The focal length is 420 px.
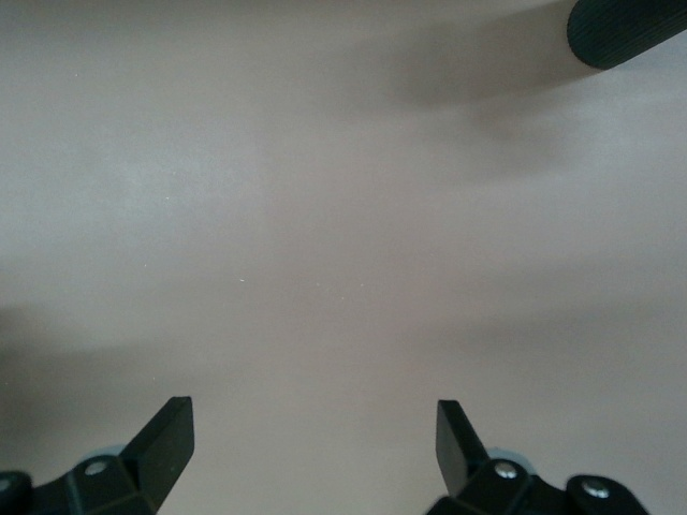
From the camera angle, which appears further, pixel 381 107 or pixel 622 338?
pixel 622 338

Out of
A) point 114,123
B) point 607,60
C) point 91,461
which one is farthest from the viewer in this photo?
point 114,123

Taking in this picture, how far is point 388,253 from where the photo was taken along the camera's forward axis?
0.544m

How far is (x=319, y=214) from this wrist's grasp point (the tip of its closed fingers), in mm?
394

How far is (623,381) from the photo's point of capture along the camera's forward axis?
0.561m

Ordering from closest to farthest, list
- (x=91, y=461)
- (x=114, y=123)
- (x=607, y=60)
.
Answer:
(x=91, y=461) → (x=607, y=60) → (x=114, y=123)

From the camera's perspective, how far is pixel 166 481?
0.412 feet

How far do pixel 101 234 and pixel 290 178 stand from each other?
264 millimetres

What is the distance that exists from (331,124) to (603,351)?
18.54 inches

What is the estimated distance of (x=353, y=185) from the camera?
53.2 centimetres

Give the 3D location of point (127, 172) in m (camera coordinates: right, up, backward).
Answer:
(-0.285, 0.113, -0.536)

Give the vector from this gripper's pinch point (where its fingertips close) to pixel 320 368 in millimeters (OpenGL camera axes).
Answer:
(-24, -90, -404)

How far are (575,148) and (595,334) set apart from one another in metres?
0.247

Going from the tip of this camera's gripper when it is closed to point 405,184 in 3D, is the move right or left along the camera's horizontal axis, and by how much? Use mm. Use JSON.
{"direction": "right", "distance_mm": 86}

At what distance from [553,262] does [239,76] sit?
0.466 metres

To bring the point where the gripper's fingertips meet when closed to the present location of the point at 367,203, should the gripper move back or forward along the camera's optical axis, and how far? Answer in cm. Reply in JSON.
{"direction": "forward", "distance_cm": 37.1}

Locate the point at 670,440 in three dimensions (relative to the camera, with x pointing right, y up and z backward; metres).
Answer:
(0.449, -0.252, -0.571)

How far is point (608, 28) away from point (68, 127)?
0.640 meters

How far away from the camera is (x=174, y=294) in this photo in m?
0.558

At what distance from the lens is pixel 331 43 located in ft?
1.669

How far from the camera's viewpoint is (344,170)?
1.739 ft

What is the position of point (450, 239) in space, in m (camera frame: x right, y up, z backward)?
(0.135, 0.025, -0.539)

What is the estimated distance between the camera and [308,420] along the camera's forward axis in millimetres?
579

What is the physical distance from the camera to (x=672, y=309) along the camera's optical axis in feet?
1.790

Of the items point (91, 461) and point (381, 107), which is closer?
point (91, 461)

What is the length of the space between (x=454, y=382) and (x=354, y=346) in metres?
0.146

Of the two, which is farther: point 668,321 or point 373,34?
point 668,321
